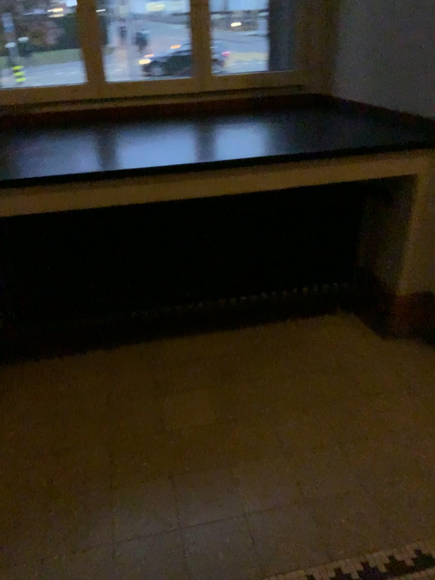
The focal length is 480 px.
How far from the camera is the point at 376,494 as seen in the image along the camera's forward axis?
154cm

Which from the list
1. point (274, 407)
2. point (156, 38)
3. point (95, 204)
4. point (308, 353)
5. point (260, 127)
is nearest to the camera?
point (95, 204)

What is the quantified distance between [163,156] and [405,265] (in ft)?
3.75

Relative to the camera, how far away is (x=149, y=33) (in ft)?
7.91

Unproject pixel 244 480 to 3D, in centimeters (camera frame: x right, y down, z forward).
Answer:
(9, 65, 160)

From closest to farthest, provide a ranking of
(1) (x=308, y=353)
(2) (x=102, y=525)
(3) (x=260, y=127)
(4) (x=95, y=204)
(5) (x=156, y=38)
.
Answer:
(2) (x=102, y=525)
(4) (x=95, y=204)
(1) (x=308, y=353)
(5) (x=156, y=38)
(3) (x=260, y=127)

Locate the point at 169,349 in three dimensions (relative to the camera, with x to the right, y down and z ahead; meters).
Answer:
(-0.22, 0.31, 2.27)

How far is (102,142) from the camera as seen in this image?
2.33 meters

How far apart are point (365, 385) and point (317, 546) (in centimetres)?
76

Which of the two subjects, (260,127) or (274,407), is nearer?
(274,407)

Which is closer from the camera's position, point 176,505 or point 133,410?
point 176,505

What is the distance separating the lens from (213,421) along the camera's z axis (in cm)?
185

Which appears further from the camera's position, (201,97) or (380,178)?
(201,97)

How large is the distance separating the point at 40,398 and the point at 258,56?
2.49 m

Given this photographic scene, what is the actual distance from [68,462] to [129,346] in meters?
0.69

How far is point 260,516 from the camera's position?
1480mm

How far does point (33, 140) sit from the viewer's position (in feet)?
7.94

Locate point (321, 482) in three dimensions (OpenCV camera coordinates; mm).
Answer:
(344, 651, 1585)

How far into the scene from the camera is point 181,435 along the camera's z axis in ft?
5.87

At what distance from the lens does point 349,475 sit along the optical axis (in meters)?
1.61

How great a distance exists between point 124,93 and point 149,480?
1862mm

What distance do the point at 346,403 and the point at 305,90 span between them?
169 centimetres

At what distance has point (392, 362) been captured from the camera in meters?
2.12
